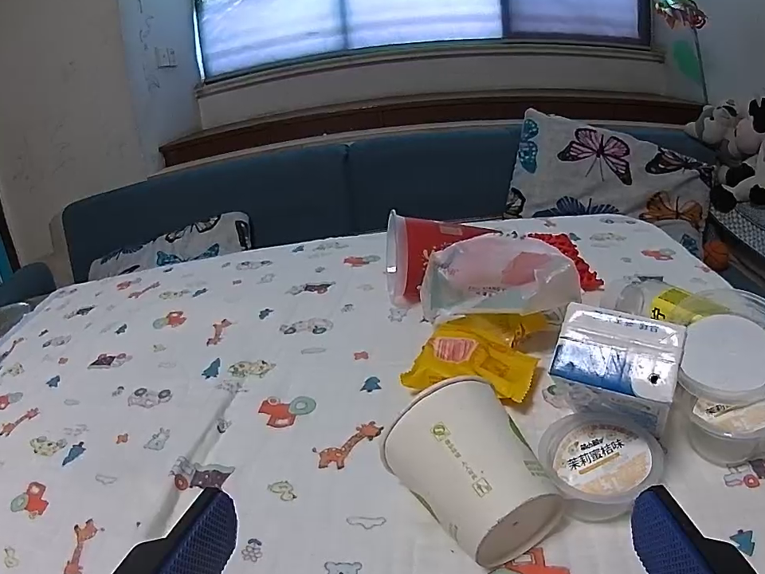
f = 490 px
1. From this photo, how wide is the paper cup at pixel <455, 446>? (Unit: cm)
5.9cm
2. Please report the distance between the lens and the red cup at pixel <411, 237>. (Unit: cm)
45.3cm
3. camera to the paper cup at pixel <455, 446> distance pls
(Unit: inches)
9.3in
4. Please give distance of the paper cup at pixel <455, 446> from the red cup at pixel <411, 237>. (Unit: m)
0.268m
